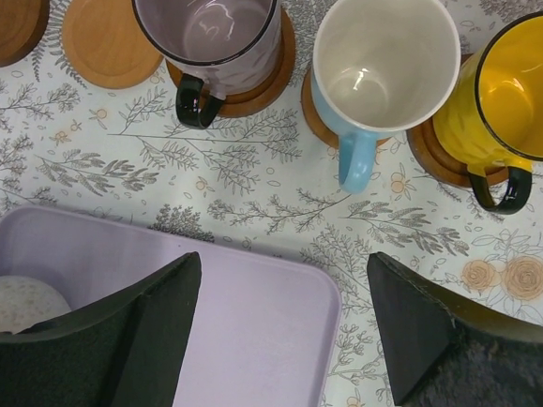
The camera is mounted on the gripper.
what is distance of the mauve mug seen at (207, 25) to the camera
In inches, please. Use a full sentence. The estimated depth of the mauve mug seen at (207, 25) from the camera is 11.9 inches.
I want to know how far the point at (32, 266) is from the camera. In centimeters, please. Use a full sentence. From the viewpoint of this photo, the point at (32, 266) is 33.3 centimeters away.
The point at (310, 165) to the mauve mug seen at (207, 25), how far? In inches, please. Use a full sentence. A string stretched from the point at (310, 165) to the mauve mug seen at (207, 25) would measure 5.6 inches.
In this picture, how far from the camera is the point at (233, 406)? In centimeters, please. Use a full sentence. Seen from the camera, the point at (233, 406) lies at a depth of 32.2 centimeters.
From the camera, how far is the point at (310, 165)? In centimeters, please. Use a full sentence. The point at (310, 165) appears at a camera distance of 31.6 centimeters.
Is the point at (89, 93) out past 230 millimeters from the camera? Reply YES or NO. YES
